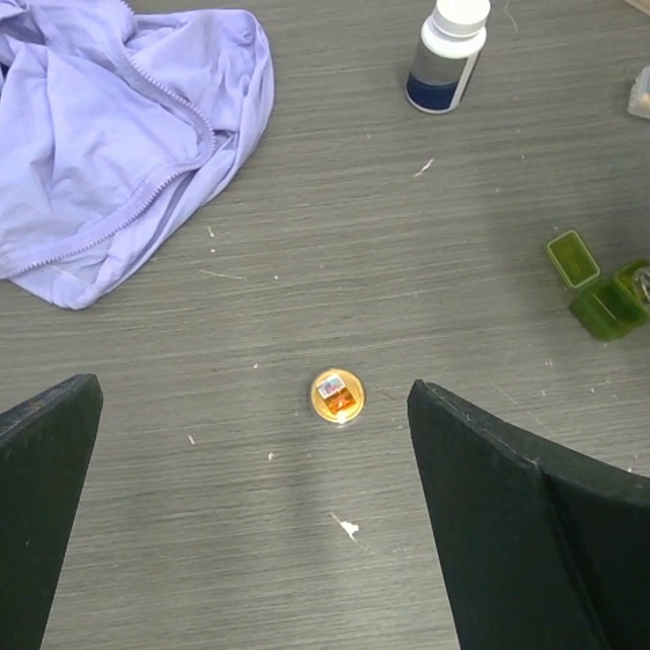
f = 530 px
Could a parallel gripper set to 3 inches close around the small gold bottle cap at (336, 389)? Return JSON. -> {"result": true}
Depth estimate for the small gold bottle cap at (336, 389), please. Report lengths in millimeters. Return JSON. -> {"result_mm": 363}
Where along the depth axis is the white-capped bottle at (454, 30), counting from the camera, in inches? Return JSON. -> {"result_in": 15.3}
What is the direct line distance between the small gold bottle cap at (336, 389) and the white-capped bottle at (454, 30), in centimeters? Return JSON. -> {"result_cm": 27.8}
